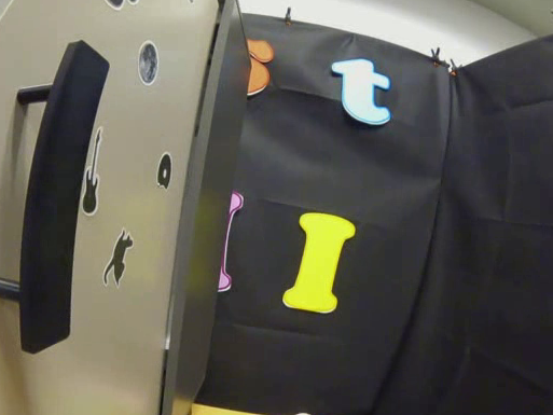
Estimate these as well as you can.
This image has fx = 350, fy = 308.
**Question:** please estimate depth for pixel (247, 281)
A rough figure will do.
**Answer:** about 86 centimetres

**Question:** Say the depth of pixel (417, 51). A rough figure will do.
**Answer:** about 107 centimetres

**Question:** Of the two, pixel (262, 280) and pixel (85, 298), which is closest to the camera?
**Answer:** pixel (85, 298)

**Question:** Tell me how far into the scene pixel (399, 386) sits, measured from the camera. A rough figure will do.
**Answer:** about 84 centimetres

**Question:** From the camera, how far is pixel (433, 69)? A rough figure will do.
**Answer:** about 104 centimetres

